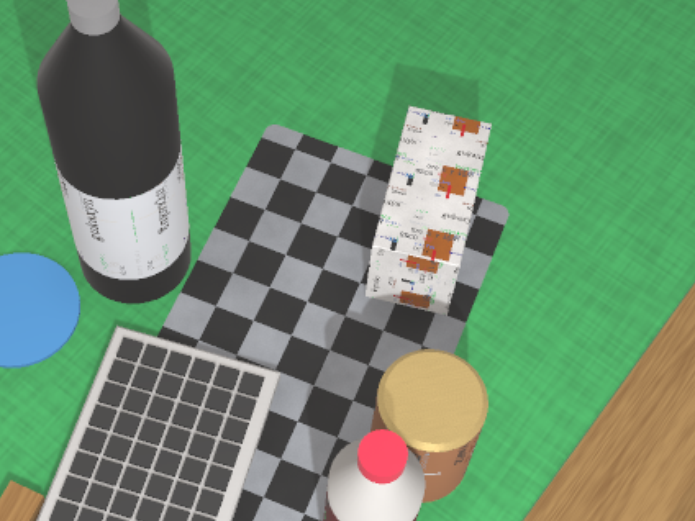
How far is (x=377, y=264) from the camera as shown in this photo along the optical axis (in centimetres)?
100.7

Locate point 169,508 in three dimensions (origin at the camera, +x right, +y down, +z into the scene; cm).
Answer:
(-12.5, 17.5, 94.7)

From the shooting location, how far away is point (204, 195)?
3.585 feet

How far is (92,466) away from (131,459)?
0.092ft

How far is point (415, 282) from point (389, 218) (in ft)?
0.182

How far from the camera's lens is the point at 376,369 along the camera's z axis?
40.40 inches

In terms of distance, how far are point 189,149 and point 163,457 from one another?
27.7 cm

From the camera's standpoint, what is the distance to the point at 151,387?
0.990 m

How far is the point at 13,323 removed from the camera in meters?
1.024

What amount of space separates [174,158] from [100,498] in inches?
9.71

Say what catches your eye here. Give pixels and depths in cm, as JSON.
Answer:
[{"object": "can", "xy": [433, 413], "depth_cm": 89.2}, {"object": "bottle", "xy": [117, 148], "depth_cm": 85.4}, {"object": "coaster", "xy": [17, 310], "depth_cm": 102.9}, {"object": "box", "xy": [426, 210], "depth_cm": 100.3}]

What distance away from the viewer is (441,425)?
34.98 inches

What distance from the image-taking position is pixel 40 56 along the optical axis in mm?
1152

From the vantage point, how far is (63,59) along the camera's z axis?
82.2 centimetres

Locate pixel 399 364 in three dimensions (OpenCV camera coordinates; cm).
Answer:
(3.5, 7.0, 90.8)
